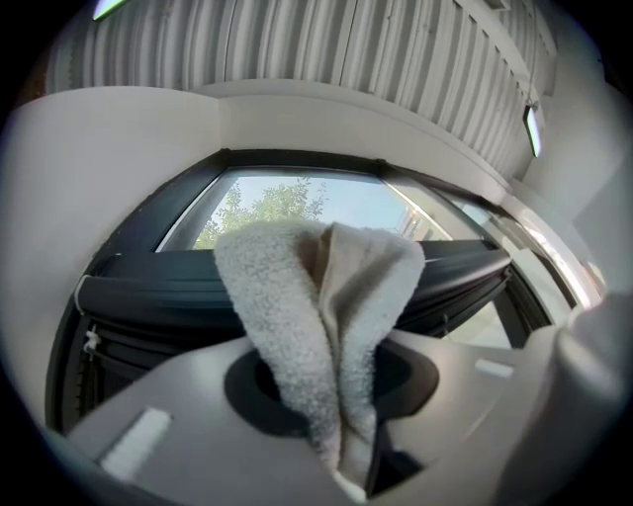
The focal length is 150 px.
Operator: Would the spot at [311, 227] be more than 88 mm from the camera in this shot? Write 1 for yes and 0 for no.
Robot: 0
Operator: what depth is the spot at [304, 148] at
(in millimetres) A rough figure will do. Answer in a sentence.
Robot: In this image, the depth of the spot at [304, 148] is roughly 732 mm.
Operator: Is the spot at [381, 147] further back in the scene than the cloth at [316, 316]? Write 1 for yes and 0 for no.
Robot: 1
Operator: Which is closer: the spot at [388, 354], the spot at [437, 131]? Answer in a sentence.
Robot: Of the spot at [388, 354] and the spot at [437, 131], the camera is closer to the spot at [388, 354].
